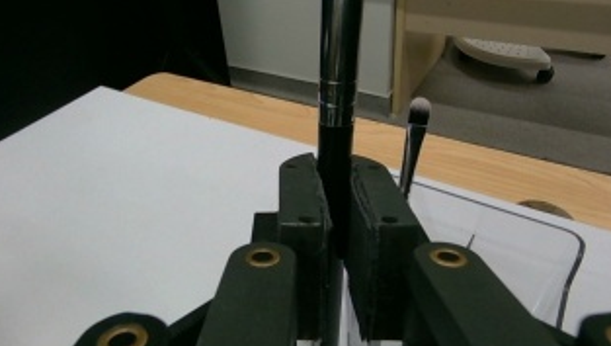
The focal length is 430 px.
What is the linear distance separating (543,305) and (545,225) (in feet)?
0.119

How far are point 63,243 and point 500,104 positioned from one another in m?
1.594

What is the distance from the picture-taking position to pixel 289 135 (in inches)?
18.88

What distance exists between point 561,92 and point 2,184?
1804mm

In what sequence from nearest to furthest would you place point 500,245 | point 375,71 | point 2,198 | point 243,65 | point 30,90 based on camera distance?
point 500,245 < point 2,198 < point 30,90 < point 375,71 < point 243,65

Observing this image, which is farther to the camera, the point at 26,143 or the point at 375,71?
the point at 375,71

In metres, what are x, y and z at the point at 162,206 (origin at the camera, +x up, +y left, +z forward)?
(-0.029, 0.127, 0.374)

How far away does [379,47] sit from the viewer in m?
1.450

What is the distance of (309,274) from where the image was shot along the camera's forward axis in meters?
0.076

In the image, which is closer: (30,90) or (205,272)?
(205,272)

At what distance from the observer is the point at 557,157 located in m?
1.351

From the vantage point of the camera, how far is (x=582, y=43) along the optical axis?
3.898 ft

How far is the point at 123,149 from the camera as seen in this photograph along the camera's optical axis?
44.9 centimetres

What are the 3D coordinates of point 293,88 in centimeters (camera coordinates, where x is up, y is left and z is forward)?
(34.3, 4.9, 172.5)

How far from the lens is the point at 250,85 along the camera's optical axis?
1.819 meters

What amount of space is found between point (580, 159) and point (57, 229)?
4.744 feet

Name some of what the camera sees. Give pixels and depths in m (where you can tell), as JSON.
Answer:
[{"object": "holder", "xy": [512, 243], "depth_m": 0.208}, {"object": "brush", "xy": [338, 77]}]

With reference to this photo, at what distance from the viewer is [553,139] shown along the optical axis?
1421mm
